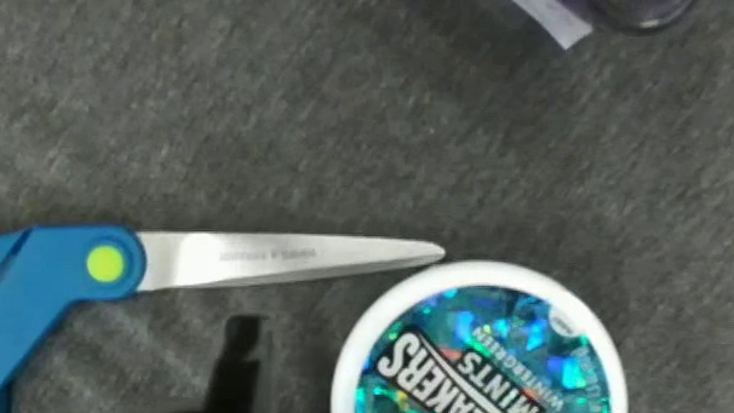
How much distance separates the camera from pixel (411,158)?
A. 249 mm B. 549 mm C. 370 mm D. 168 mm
A
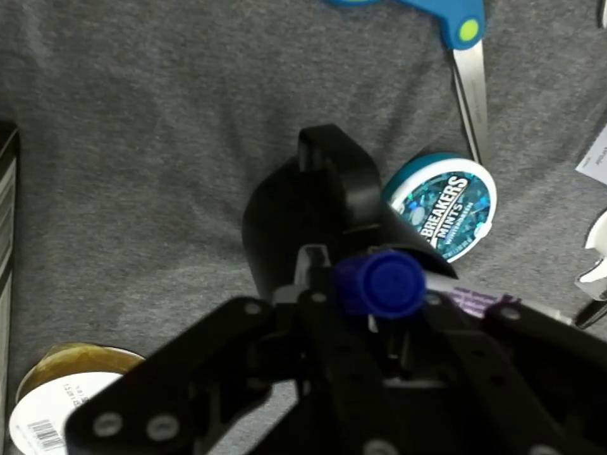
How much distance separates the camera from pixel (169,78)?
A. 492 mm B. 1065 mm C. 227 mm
C
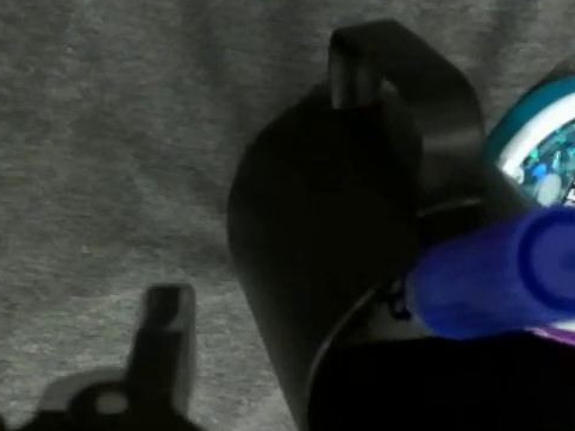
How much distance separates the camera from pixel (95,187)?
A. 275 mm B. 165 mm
A
